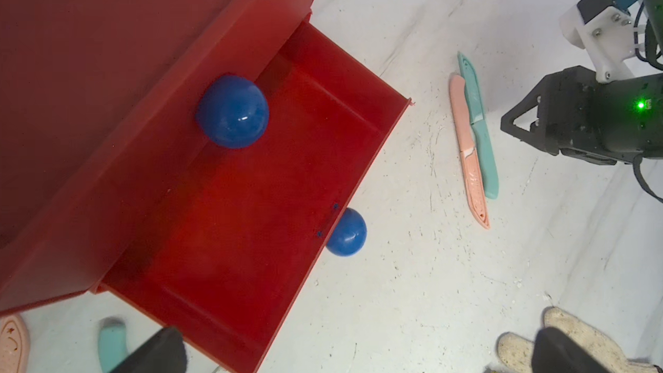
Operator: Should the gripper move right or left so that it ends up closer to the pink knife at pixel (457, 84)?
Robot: right
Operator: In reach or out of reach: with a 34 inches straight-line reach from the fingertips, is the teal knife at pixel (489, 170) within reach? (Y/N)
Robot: Y
